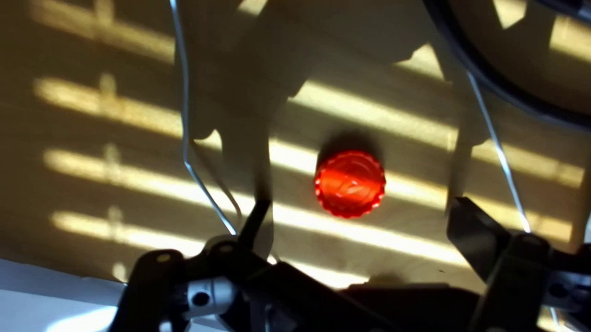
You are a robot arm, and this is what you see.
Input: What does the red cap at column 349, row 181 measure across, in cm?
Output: 3.0 cm
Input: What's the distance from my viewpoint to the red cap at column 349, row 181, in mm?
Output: 146 mm
